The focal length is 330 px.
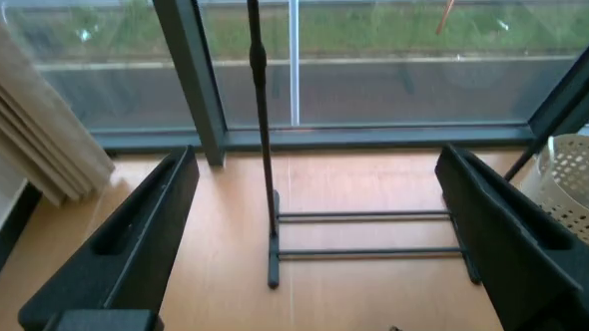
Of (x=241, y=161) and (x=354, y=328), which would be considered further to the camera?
(x=241, y=161)

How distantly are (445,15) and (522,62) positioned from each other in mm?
443

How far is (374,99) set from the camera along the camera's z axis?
1.428 m

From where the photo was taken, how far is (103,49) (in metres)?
1.176

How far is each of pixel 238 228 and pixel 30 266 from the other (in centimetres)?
77.5

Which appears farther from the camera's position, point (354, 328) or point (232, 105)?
point (232, 105)

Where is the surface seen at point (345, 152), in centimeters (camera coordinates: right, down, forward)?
(24.2, -6.3, 154.6)

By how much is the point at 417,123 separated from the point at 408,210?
1.514 feet

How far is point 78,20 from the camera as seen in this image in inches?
42.76

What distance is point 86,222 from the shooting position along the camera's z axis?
1322 millimetres

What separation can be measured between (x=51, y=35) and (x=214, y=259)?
3.209 ft

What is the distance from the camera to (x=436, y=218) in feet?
4.311

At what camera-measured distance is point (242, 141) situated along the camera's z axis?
152.0cm

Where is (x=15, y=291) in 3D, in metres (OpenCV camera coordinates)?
(-0.992, 0.449, 1.139)

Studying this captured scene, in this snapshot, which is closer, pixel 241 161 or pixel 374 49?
pixel 374 49

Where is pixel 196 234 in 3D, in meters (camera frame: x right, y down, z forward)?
(-0.393, 0.277, 1.291)

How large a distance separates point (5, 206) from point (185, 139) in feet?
2.404

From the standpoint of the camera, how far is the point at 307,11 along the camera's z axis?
1.116m

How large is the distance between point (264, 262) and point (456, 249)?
28.59 inches

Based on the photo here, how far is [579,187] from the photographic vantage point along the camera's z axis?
1296mm

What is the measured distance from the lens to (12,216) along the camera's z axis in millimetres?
1268
